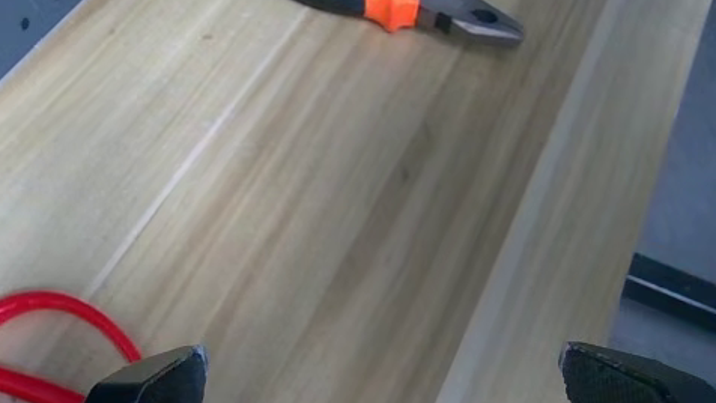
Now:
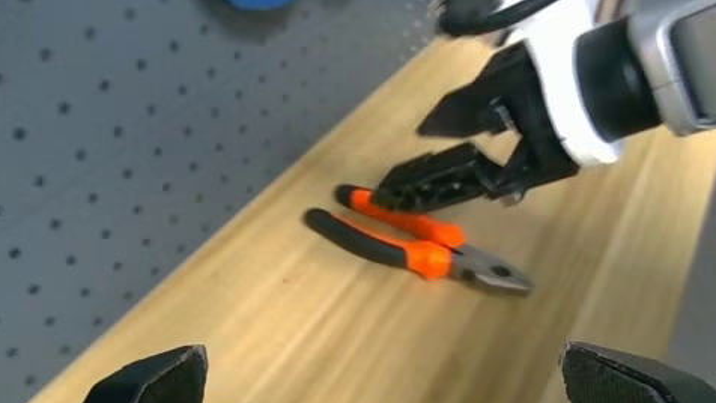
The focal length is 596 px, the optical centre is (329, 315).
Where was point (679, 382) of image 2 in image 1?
on the gripper
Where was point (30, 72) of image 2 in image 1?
out of view
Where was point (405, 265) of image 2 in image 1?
[362, 11]
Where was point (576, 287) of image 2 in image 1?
[575, 38]
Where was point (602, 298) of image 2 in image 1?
[605, 50]
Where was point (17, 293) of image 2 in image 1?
out of view
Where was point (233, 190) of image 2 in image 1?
out of view
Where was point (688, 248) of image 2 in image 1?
out of view
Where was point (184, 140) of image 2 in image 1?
out of view
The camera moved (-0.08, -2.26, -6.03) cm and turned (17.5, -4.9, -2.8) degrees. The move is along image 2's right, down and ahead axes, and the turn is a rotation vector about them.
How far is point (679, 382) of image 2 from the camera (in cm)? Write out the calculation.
Same point in image 1: it moves with the camera, so can't triangulate
Depth by eye: about 7.8 cm
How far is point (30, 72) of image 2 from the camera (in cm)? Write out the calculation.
Same point in image 1: out of view, so can't triangulate
Depth by eye: about 24.5 cm
